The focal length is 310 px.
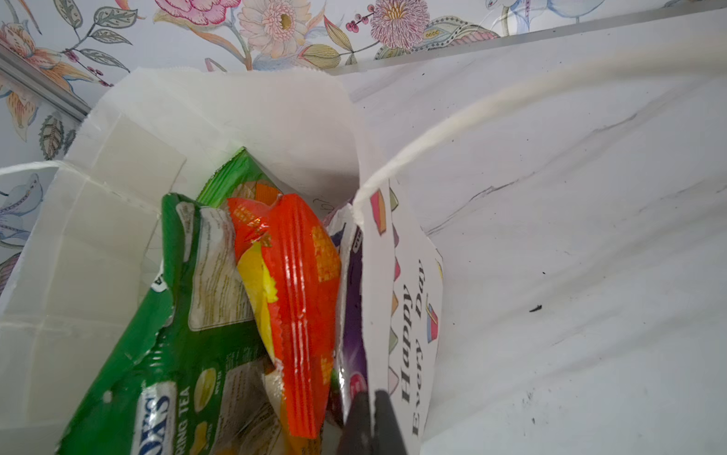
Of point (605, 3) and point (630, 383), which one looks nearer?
point (630, 383)

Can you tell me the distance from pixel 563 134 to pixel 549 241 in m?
0.13

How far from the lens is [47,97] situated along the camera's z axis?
2.136 feet

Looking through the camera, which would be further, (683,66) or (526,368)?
(683,66)

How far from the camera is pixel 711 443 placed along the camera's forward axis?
0.24 meters

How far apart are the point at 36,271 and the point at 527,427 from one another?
14.98 inches

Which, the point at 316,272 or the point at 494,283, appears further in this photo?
the point at 494,283

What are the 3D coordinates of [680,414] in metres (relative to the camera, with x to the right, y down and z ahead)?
(0.268, 0.148, 0.254)

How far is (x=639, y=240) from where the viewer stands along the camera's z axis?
0.31m

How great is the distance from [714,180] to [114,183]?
1.733ft

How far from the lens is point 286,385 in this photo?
11.9 cm

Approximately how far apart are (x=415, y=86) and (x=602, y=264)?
1.048 ft

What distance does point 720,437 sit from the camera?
0.24 m

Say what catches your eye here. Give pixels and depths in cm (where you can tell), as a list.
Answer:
- red-orange sachet (305, 305): 12.1 cm
- purple pack (353, 305)

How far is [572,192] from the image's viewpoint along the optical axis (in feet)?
1.13

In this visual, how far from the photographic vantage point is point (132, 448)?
0.404ft

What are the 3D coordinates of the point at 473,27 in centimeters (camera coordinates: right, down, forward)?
(16.8, -28.3, 47.7)

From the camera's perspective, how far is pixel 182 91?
0.19 metres
